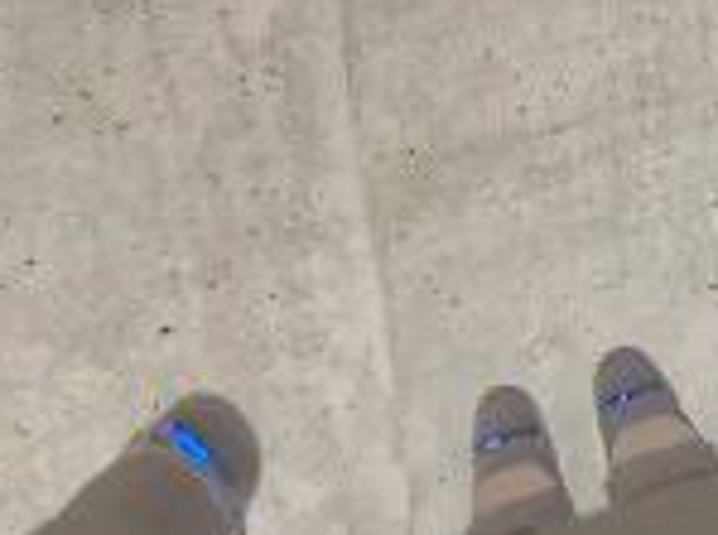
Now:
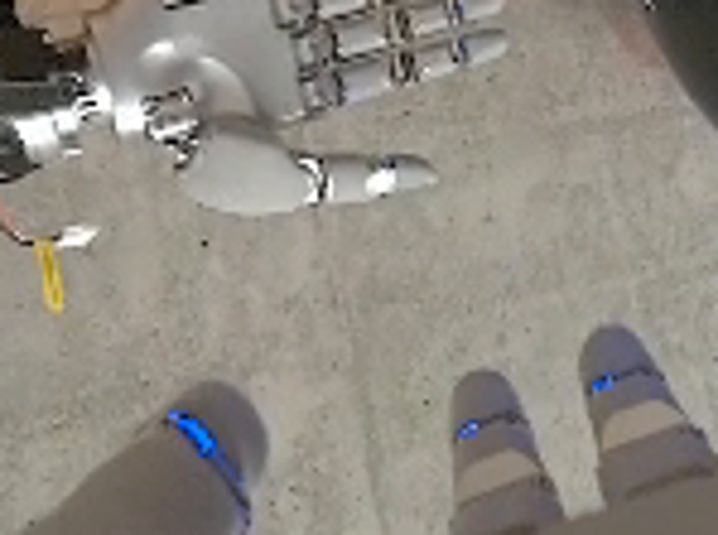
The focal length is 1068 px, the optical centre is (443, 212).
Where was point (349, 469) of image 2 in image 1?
[323, 54]
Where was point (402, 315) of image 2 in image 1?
out of view
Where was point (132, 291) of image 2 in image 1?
out of view
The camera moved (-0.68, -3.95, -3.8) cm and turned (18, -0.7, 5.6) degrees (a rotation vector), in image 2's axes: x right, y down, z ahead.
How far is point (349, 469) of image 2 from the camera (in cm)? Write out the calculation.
Match in image 1: (323, 54)
Lens distortion: small, but non-square pixels can throw off triangulation
Depth: about 105.7 cm
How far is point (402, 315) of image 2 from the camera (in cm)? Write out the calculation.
Match in image 1: out of view, so can't triangulate
Depth: about 111.1 cm
